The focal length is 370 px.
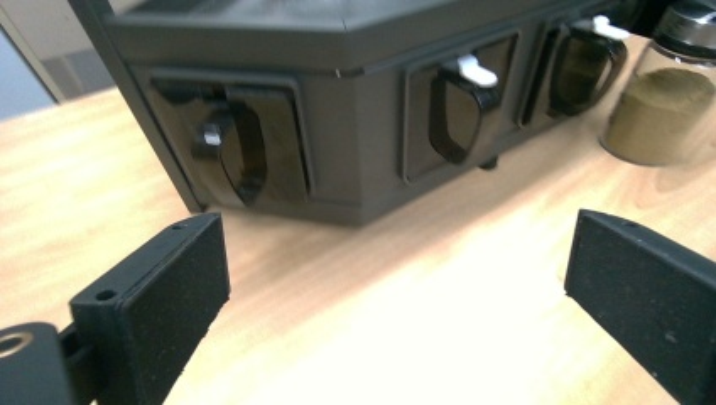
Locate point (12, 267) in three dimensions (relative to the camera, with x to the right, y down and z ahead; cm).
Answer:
(-24.3, 4.5, 25.6)

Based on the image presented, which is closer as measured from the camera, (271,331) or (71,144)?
(271,331)

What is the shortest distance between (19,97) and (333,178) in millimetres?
1566

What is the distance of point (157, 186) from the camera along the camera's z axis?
305 mm

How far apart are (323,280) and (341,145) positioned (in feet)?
0.300

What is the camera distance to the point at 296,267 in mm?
244

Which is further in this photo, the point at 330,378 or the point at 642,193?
the point at 642,193

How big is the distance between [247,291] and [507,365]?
0.158 meters

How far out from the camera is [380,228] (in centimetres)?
26.4

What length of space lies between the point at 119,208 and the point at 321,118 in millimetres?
206

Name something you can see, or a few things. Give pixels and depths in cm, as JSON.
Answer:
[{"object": "brown jar", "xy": [667, 102], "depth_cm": 26.1}]

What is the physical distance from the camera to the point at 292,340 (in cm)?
21.1

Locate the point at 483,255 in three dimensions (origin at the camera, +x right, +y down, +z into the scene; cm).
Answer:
(8.4, 3.5, 24.5)

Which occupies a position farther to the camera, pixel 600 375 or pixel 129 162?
pixel 129 162

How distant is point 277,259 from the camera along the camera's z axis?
249mm

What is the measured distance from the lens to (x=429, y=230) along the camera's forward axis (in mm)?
261

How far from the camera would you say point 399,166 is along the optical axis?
228 millimetres

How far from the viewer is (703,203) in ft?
0.874
